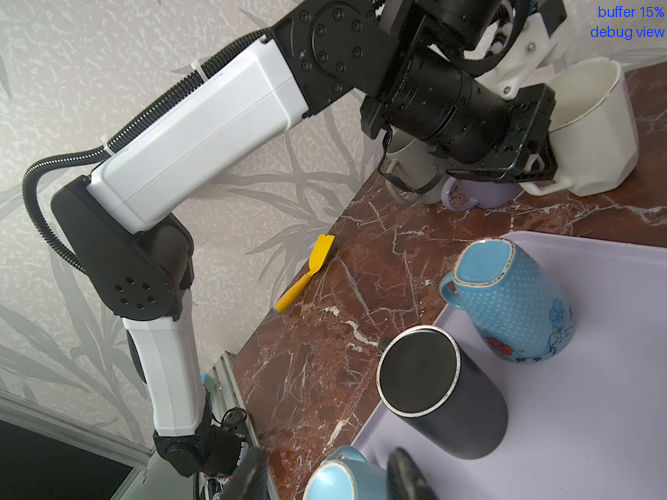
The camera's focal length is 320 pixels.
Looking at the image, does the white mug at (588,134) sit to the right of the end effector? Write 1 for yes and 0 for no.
1

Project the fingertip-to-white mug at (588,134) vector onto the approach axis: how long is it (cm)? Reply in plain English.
For the fingertips to be even with the white mug at (588,134), the arm must advance 26.3 cm.

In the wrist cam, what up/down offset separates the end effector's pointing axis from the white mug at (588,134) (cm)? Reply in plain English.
Measured in the wrist cam image, the white mug at (588,134)'s vertical distance from the end effector's aim line is 6.5 cm up.

